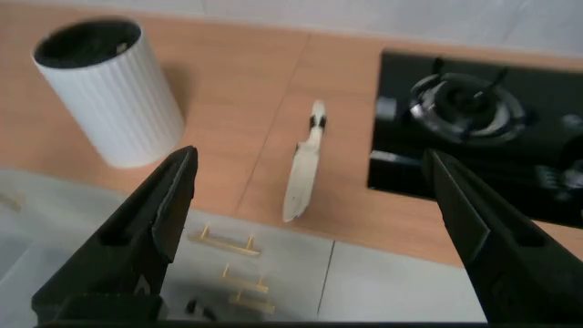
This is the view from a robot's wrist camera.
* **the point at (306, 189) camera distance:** 45.2 cm
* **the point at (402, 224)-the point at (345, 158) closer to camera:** The point at (402, 224)
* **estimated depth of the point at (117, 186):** 48.5 cm
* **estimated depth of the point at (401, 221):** 42.0 cm
